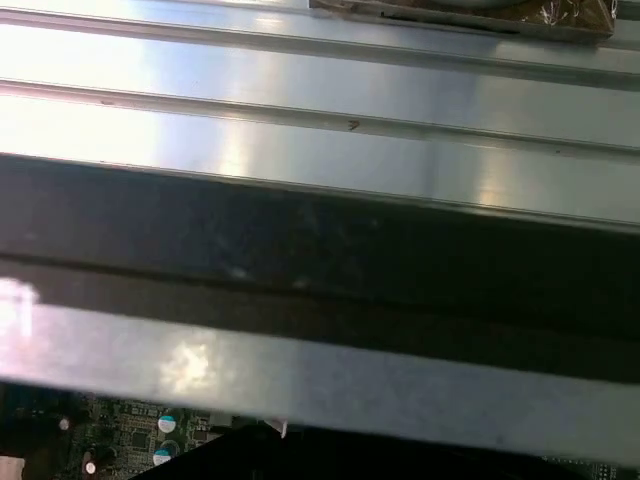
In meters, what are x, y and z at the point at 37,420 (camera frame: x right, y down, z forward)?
(-0.128, 0.080, 0.178)

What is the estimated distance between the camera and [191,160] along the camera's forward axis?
0.704ft

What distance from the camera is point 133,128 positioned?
21.3 cm

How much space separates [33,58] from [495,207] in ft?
0.870

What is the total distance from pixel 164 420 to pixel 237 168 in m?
0.128

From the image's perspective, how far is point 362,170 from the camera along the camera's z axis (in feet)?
0.708

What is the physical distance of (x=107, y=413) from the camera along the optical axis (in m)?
0.183

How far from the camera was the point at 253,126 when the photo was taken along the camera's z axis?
0.216 meters

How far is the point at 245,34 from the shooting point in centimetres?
21.6

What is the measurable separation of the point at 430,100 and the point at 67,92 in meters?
0.200

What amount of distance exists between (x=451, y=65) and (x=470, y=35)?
19 mm

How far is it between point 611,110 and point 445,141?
9.0 centimetres

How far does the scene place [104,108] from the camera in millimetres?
214

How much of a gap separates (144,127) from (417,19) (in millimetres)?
160

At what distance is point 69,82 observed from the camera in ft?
0.704

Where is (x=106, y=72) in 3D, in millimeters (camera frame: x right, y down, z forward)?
(-116, -95, 215)

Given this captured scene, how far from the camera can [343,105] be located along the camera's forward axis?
0.216 meters

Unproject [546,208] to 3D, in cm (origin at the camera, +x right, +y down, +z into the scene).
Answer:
(12.3, -2.0, 21.2)
